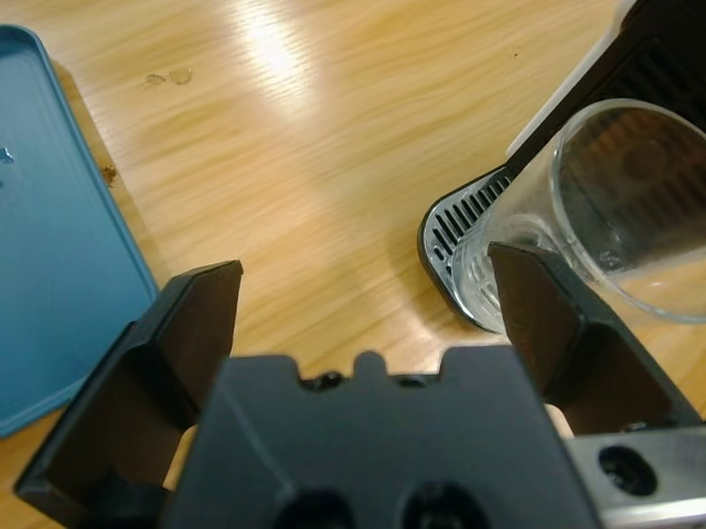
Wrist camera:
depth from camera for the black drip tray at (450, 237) 0.174 m or so.
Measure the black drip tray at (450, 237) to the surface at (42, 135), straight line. I'd say 0.238 m.
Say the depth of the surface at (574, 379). The camera is 0.081 m from the surface at (574, 379).
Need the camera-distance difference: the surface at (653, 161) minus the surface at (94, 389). By about 0.058 m.
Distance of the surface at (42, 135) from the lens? 0.181 m or so.
